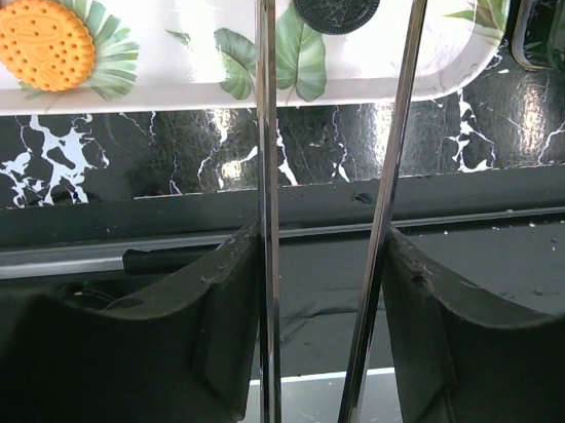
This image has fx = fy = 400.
To move the orange cookie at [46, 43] toward the frame edge it is already nearest, should the wrist yaw left or right? Right.
Does the orange cookie lie within pixel columns 0 to width / 2? Yes.
